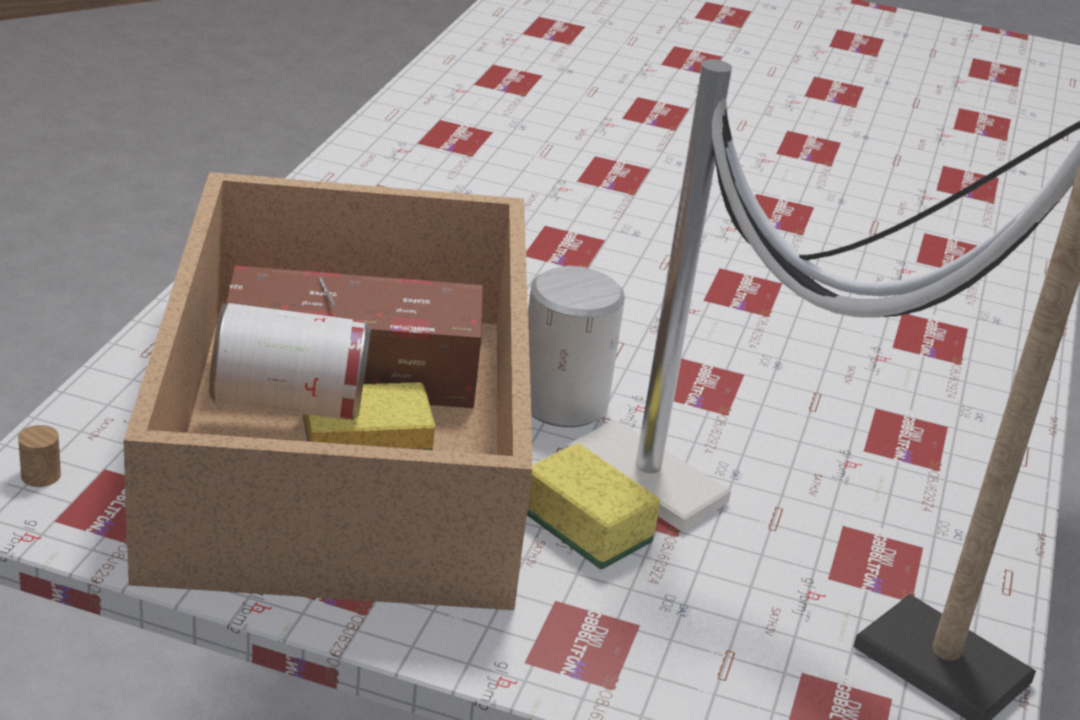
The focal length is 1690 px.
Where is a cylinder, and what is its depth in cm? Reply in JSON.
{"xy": [40, 455], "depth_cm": 119.3}
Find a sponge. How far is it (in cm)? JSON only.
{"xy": [591, 506], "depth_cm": 118.9}
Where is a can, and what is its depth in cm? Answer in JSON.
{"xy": [573, 344], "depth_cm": 129.3}
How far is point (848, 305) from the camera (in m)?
1.091
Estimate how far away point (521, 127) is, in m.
1.806
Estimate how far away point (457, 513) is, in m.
1.102
